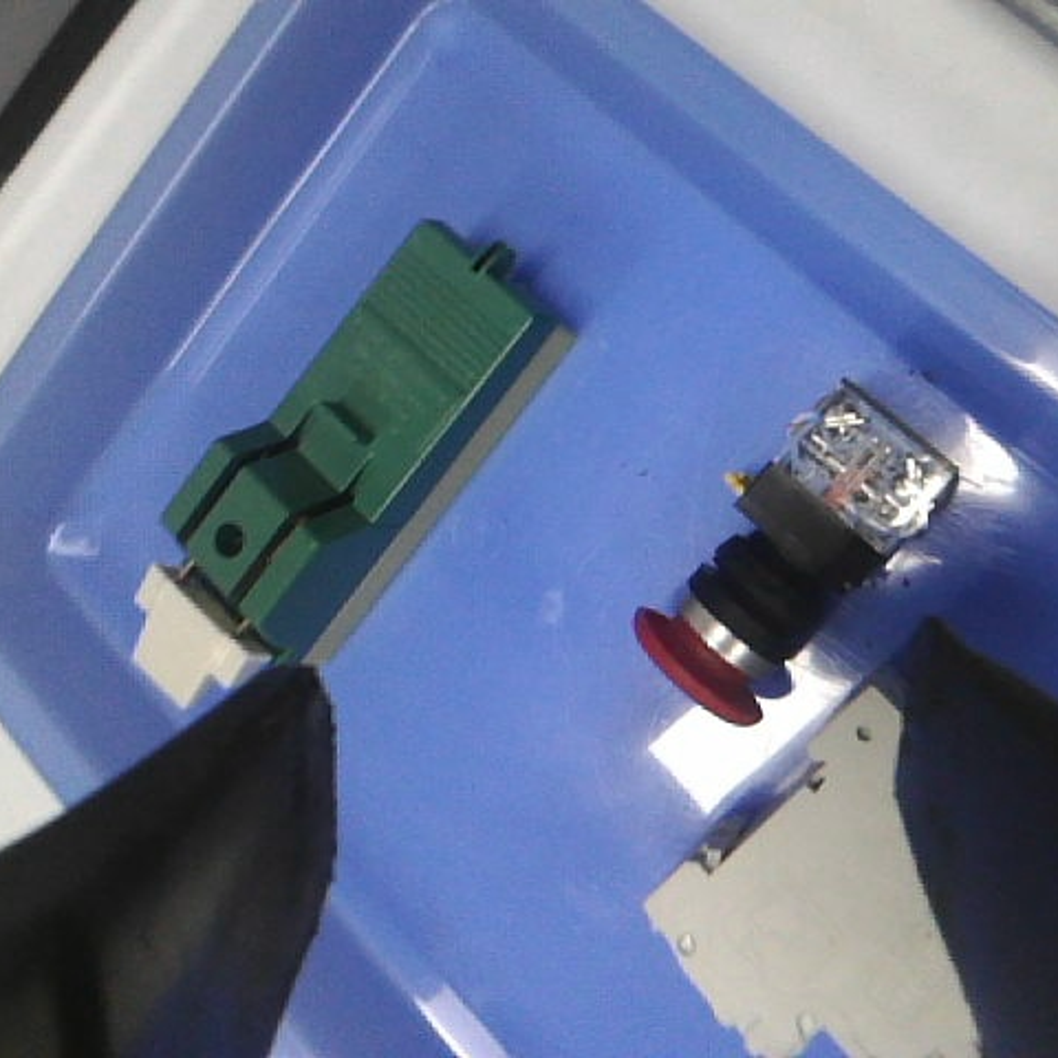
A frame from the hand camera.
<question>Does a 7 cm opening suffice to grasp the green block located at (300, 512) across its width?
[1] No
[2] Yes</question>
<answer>2</answer>
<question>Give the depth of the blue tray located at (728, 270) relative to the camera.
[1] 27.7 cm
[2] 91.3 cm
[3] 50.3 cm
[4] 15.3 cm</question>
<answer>1</answer>
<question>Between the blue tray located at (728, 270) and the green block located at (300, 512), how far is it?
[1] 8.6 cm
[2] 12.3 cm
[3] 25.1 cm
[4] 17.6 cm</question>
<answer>2</answer>
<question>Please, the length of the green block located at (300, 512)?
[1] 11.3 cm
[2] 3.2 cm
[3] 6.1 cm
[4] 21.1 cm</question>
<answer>1</answer>
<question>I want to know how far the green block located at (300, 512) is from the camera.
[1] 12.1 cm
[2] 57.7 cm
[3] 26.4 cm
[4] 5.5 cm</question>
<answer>3</answer>
